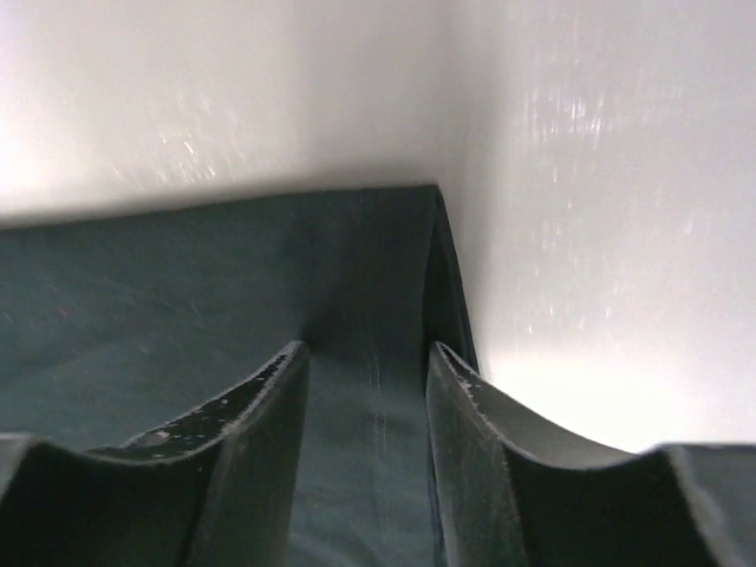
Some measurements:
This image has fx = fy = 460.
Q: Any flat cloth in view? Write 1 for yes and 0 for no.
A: 1
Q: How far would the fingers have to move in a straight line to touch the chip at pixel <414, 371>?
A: not found
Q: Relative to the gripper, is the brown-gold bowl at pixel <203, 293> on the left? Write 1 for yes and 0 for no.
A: not in view
